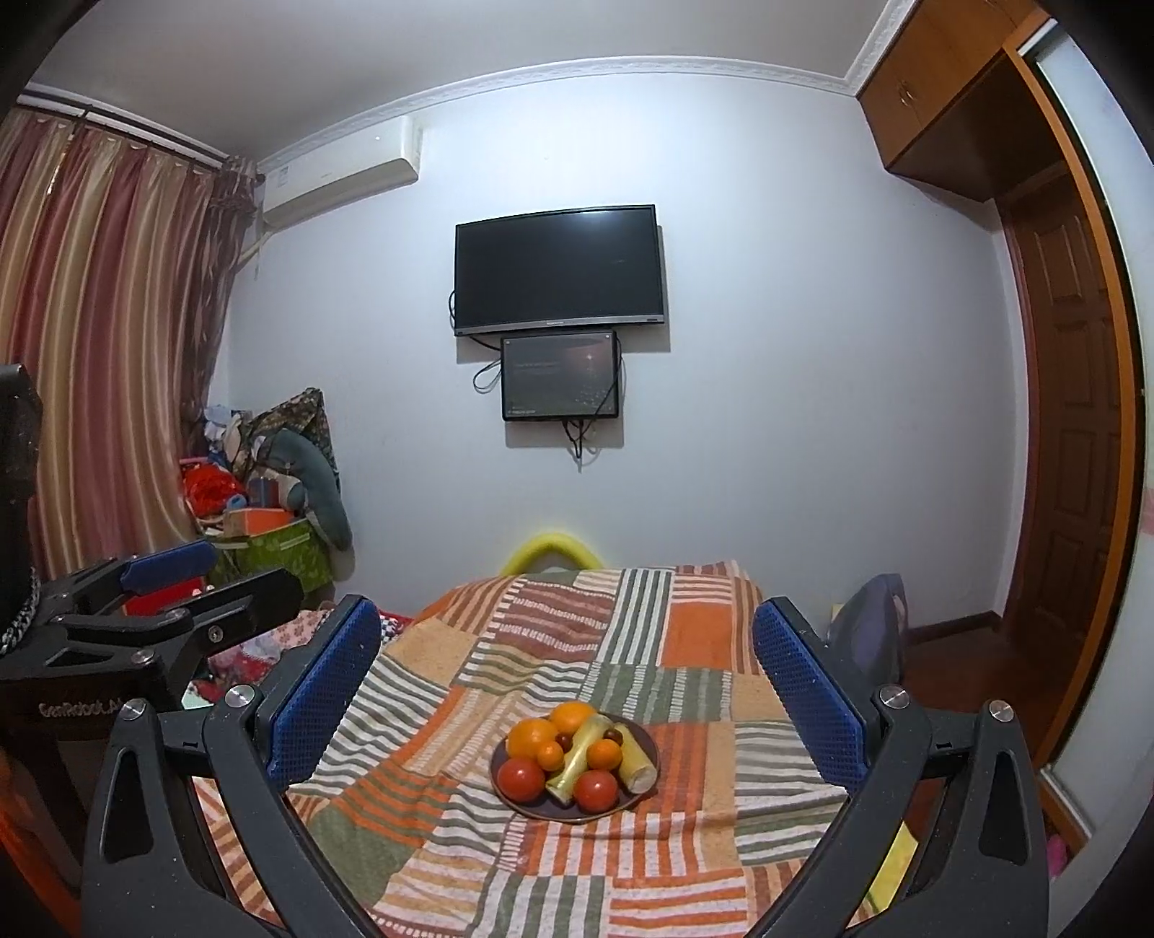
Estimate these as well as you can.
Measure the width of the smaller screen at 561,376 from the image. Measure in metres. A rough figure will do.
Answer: My estimate is 0.4 m.
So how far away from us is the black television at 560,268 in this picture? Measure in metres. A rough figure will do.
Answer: Around 1.4 m.
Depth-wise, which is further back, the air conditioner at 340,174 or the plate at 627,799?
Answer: Looks like the air conditioner.
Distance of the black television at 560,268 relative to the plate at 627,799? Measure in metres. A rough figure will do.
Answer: Looks like 1.5 m.
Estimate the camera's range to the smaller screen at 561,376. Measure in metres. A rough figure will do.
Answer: Somewhere near 1.4 m.
